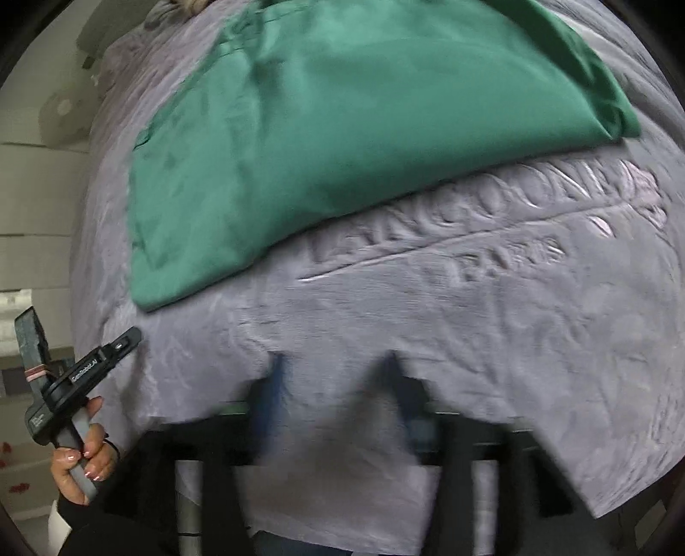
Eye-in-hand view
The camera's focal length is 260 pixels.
Does point (497, 210) lie beyond 6 centimeters of the camera? Return JSON.
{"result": true}

Does point (252, 279) lie beyond 30 centimeters of the camera? Return JSON.
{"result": false}

Does point (430, 352) lie beyond 5 centimeters of the camera? Return JSON.
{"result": true}

Does point (149, 130) lie beyond 10 centimeters of the camera? Return JSON.
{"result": true}

Does point (552, 348) lie beyond 20 centimeters of the camera? Return JSON.
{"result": false}

